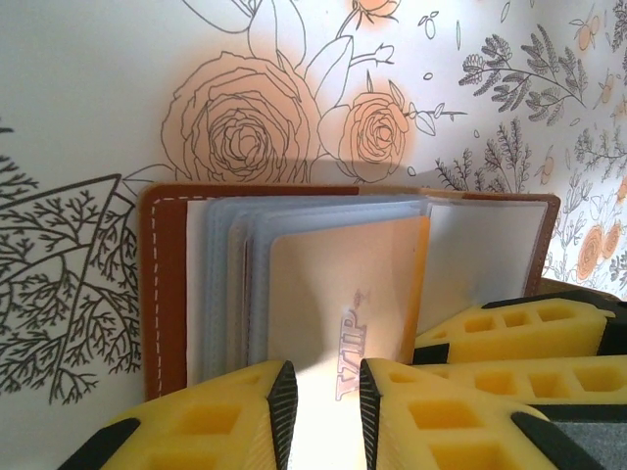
axial distance tip to the pale orange card at pixel (333, 284) = 0.011 m
the pale orange card at pixel (333, 284) side-to-side offset = right 0.002 m
side offset the card holder at pixel (163, 294) = left 0.033 m
gripper line to the card holder at pixel (163, 294), vertical (wrist cam) = up 0.027 m
gripper-frame vertical shift to the pale orange card at pixel (333, 284) = up 0.020 m
